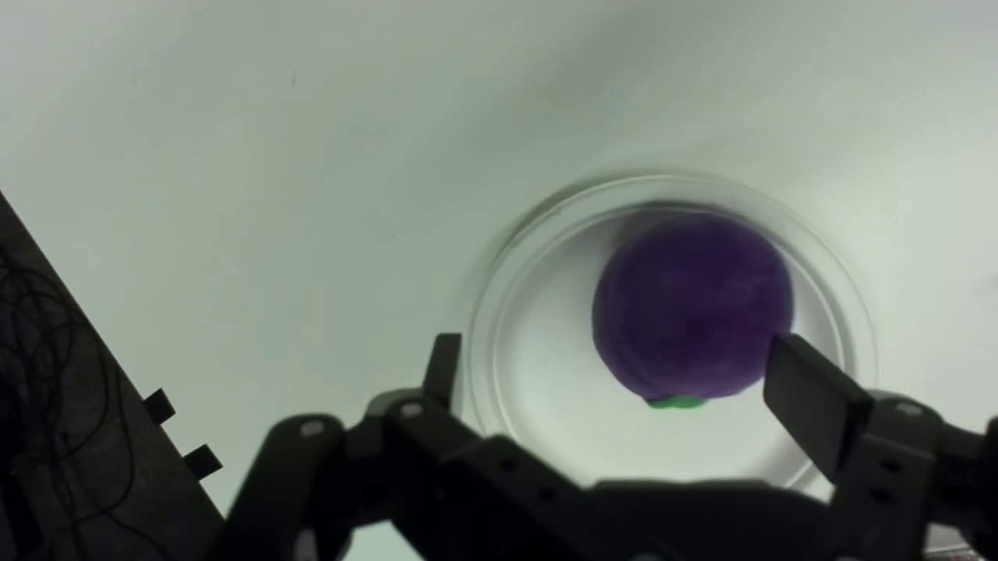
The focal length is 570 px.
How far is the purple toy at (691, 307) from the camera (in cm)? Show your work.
True size ≈ 7.2 cm
Edges: (683, 216), (701, 399)
Size in pixels = √((701 - 683)² + (399 - 216)²) = 184 px
Depth = focal length · true size / size in pixels = 570 · 7.2 / 184 = 22.3 cm
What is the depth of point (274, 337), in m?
0.32
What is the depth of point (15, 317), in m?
1.46
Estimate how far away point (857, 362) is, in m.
0.24
